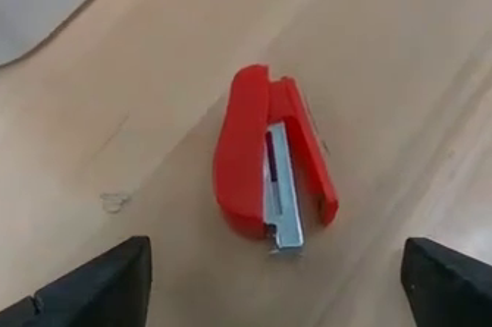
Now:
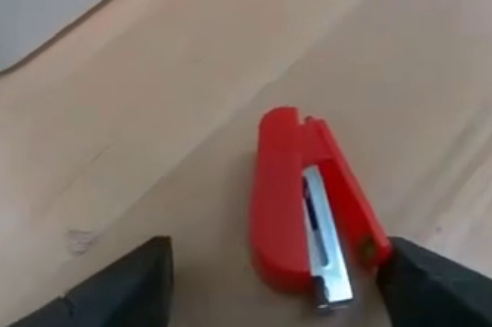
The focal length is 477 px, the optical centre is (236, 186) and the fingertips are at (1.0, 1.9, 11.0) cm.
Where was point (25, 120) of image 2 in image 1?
[47, 101]
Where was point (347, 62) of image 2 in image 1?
[343, 19]
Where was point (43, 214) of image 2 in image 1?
[77, 183]
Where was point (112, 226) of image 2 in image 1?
[145, 183]
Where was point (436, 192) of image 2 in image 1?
[445, 122]
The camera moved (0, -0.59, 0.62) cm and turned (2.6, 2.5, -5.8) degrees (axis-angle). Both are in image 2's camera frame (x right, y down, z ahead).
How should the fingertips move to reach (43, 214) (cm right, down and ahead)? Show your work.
Same point in image 1: (77, 183)
Lens distortion: small
Without the rotation = (77, 183) rotated by (-2.6, -2.5, 5.8) degrees = (54, 187)
Parallax in y = 187 − 214 = -27 px
Pixels from centre = 187 − 186 = 1 px
Depth = (focal length × move down − pixels from centre × move ahead) / parallax = (477 × (-0.59) − 1 × 0.62) / (-27) = (-281.43 − 0.62) / (-27) = -282.05 / (-27) = 10.4 cm
Right of the camera = (x − centre x) × depth / focal length = (43 − 236) × 10.4 / 477 = -4.2 cm
Down from the camera = (y − centre y) × depth / focal length = (214 − 186) × 10.4 / 477 = 0.6 cm
Offset = (right, down, depth) − fingertips = (-4.2, 0.6, 10.4) − (1.0, 1.9, 11.0) = (-5.2, -1.3, -0.6) cm
Between the fingers? no
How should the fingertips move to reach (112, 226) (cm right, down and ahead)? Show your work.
Same point in image 1: (145, 183)
Lens distortion: small
Without the rotation = (145, 183) rotated by (-2.6, -2.5, 5.8) degrees = (123, 194)
Parallax in y = 194 − 226 = -32 px
Pixels from centre = 194 − 186 = 8 px
Depth = (focal length × move down − pixels from centre × move ahead) / parallax = (477 × (-0.59) − 8 × 0.62) / (-32) = (-281.43 − 4.96) / (-32) = -286.39 / (-32) = 8.9 cm
Right of the camera = (x − centre x) × depth / focal length = (112 − 236) × 8.9 / 477 = -2.3 cm
Down from the camera = (y − centre y) × depth / focal length = (226 − 186) × 8.9 / 477 = 0.7 cm
Offset = (right, down, depth) − fingertips = (-2.3, 0.7, 8.9) − (1.0, 1.9, 11.0) = (-3.3, -1.2, -2.1) cm
Between the fingers? maybe
